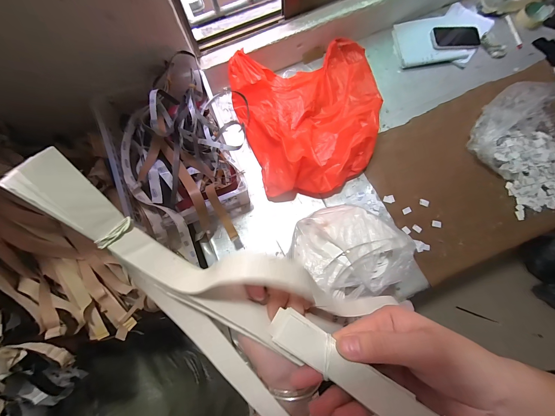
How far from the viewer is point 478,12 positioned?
849 mm

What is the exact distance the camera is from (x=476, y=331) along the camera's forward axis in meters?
1.284

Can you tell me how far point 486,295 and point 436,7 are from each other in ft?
4.582

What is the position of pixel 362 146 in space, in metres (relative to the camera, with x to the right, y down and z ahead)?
(0.238, -0.171, 0.669)

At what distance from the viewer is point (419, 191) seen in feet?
2.303

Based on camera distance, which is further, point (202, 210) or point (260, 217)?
point (260, 217)

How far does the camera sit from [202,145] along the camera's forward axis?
641mm

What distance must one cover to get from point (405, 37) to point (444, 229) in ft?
2.153

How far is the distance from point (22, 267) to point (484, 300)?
188.4 cm

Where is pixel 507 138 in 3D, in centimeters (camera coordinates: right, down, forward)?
(69.1, -20.8, 72.1)

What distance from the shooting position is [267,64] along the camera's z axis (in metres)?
0.748

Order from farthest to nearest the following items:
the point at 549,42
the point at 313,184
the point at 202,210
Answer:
the point at 549,42
the point at 313,184
the point at 202,210

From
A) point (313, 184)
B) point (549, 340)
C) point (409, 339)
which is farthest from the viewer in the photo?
point (549, 340)

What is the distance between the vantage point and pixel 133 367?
947mm

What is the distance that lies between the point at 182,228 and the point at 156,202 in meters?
0.088

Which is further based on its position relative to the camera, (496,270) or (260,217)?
(496,270)

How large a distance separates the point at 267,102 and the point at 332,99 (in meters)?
0.214

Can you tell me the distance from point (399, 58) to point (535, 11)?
502mm

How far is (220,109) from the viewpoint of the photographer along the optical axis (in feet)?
2.507

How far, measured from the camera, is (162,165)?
0.612 meters

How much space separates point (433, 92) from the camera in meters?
0.785

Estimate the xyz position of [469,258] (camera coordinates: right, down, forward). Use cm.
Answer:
(51.1, 13.3, 63.8)
